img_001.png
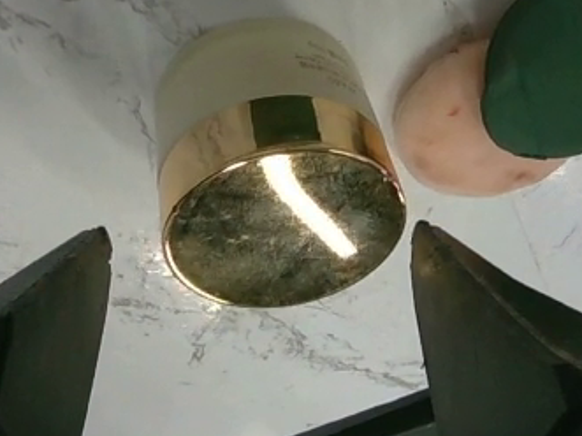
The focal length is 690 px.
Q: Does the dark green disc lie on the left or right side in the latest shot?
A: right
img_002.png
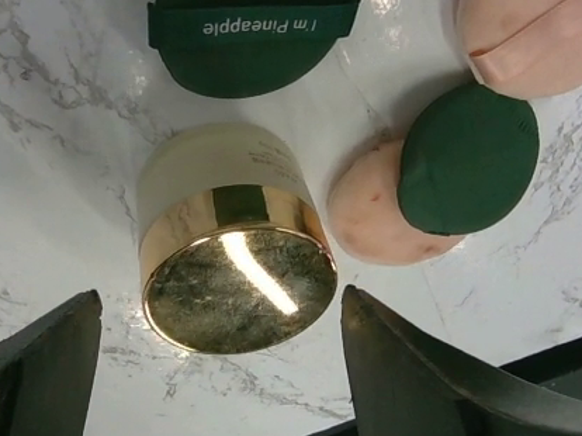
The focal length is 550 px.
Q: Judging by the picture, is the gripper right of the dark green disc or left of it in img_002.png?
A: left
